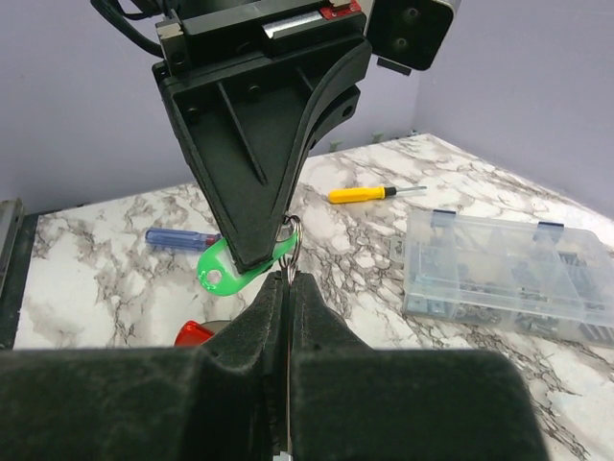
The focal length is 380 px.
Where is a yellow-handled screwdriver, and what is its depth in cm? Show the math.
Position in the image: (357, 194)
Edge pixels: (328, 197), (425, 189)
Size in pixels = √((425 − 328)² + (197 − 189)²) = 97 px
Real size ≈ 15.2 cm
Depth = focal length × real size ÷ size in pixels = 380 × 15.2 ÷ 97 = 59.5 cm
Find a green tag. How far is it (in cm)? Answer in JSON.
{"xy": [221, 279], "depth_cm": 15.2}
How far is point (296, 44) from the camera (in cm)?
16.9
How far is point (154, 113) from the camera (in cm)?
58.7
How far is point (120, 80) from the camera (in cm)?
54.4
